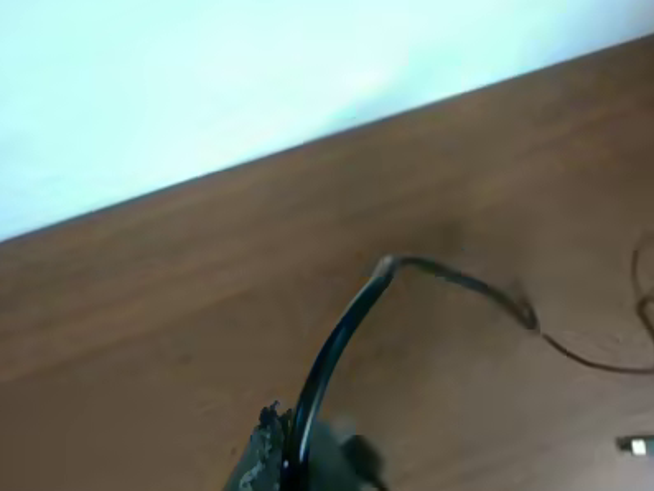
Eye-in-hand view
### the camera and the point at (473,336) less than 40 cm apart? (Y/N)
N.

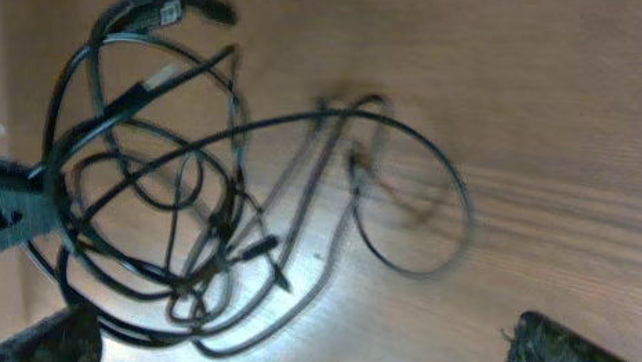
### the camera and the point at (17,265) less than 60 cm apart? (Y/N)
N.

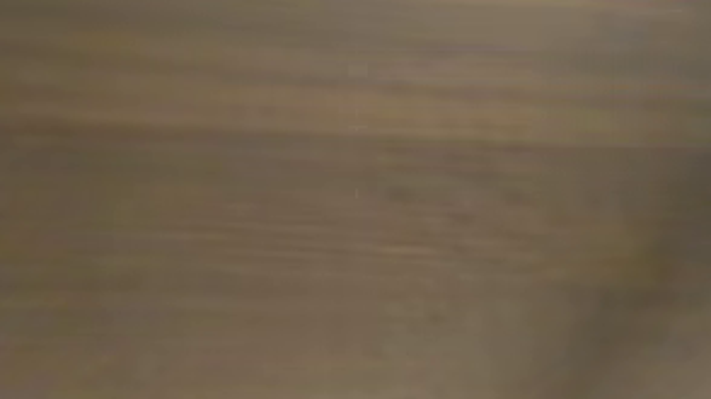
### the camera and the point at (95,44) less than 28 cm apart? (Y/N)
N.

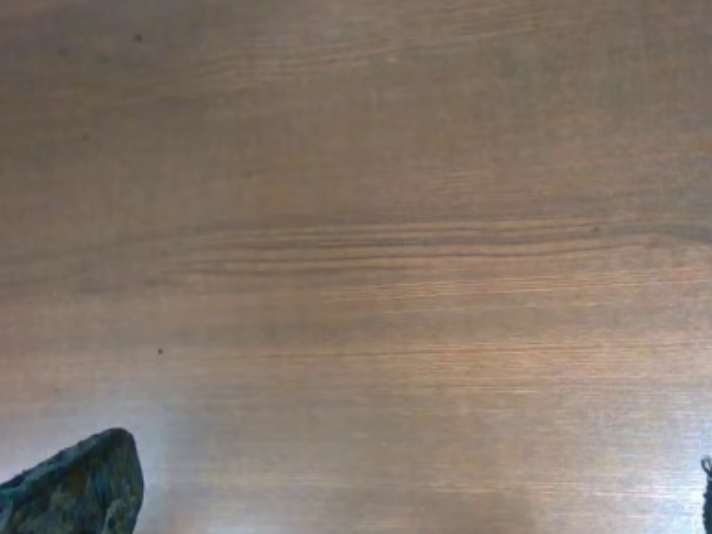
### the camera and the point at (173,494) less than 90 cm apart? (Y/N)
Y.

